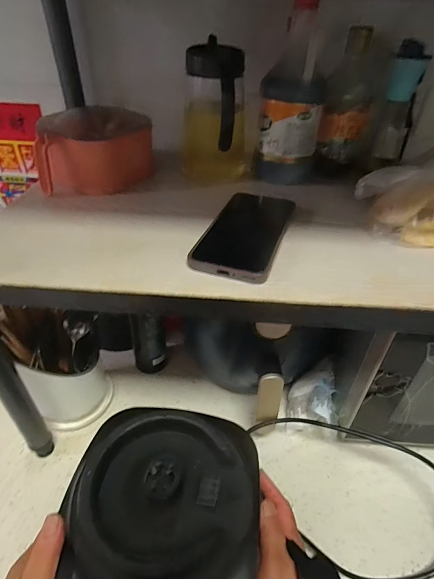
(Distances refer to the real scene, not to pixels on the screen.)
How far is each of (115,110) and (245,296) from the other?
13.11 inches

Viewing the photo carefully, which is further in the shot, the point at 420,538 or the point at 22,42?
the point at 22,42

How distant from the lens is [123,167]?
455mm

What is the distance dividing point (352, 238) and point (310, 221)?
5.4 cm

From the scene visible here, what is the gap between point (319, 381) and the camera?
0.550m

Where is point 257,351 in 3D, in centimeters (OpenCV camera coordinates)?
(5.7, 8.6, 48.9)

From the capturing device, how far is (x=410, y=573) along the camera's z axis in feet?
1.386

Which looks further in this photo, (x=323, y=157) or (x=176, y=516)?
(x=323, y=157)

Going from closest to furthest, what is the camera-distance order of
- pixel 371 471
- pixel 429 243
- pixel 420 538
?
1. pixel 429 243
2. pixel 420 538
3. pixel 371 471

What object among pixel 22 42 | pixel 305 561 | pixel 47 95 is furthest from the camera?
pixel 47 95

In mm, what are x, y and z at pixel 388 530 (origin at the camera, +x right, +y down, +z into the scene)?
(226, 318, 461)

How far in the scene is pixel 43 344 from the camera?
1.695ft

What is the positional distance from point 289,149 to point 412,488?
1.659 ft

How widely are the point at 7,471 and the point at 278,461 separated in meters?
0.393

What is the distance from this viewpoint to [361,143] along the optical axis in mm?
498

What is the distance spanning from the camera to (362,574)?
42.4cm

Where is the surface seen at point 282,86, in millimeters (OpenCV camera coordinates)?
(82, -255, 437)

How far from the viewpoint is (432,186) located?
1.213 ft

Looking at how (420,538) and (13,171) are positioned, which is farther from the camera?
(13,171)

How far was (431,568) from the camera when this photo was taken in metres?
0.423

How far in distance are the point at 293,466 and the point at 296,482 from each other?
0.022 meters

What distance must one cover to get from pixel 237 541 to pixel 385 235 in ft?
1.076

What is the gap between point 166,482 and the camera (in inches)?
11.69
